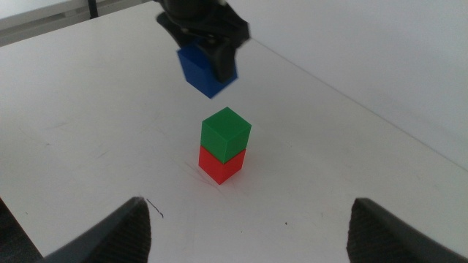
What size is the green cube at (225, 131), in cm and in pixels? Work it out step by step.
Real span ≈ 6.6 cm
Endpoints: (209, 151), (239, 116)
Apparent span = sqrt((239 - 209)^2 + (151 - 116)^2) = 46 px
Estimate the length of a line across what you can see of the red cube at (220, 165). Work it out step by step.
Real span ≈ 6.7 cm
Endpoints: (199, 164), (241, 167)
Apparent span = sqrt((241 - 199)^2 + (167 - 164)^2) = 42 px
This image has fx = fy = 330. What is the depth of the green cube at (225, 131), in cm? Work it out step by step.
Distance = focal length * real span / apparent span = 330 * 6.6 / 46 = 47.3 cm
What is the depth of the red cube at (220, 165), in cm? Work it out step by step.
Distance = focal length * real span / apparent span = 330 * 6.7 / 42 = 52.6 cm
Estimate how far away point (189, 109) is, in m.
0.613
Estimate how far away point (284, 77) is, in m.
0.723
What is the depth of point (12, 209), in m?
0.437
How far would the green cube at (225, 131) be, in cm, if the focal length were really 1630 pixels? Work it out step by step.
Distance = focal length * real span / apparent span = 1630 * 6.6 / 46 = 233.9 cm
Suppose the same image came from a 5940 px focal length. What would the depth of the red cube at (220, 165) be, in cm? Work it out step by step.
Distance = focal length * real span / apparent span = 5940 * 6.7 / 42 = 947.6 cm
